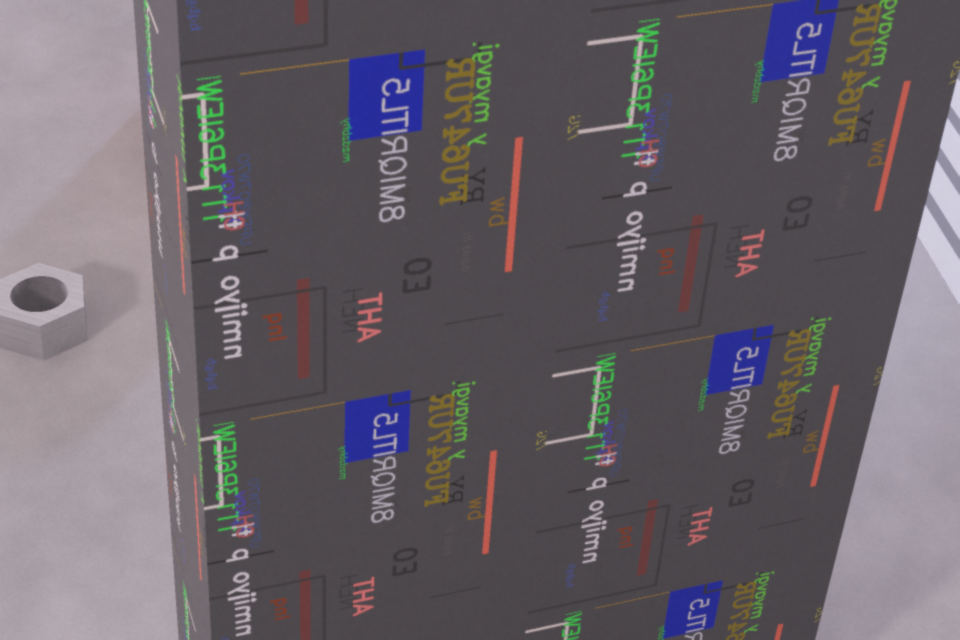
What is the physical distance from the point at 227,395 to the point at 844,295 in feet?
0.529

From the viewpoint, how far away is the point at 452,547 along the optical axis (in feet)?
1.685

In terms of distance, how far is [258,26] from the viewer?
1.286 feet

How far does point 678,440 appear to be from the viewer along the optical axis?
1.689 ft

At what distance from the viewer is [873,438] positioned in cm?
70.7

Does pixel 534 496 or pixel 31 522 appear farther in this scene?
pixel 31 522

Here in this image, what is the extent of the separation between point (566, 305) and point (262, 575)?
0.350ft

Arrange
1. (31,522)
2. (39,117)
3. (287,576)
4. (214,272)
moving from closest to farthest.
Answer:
(214,272), (287,576), (31,522), (39,117)

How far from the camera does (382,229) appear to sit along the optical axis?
0.436 meters

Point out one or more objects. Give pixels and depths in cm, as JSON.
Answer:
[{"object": "nut", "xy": [48, 324], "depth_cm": 70.6}]

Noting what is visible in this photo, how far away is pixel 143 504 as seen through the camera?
0.662m

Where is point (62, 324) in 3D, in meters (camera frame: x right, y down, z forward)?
(-0.153, 0.002, 0.710)

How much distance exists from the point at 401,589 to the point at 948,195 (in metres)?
1.718

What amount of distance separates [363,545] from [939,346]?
1.068ft

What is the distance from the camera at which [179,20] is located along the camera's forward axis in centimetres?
38.5

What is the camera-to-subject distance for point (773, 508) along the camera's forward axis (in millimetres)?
547

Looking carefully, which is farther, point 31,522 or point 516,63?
point 31,522

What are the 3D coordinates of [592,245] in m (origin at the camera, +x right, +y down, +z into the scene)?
(0.027, -0.018, 0.460)
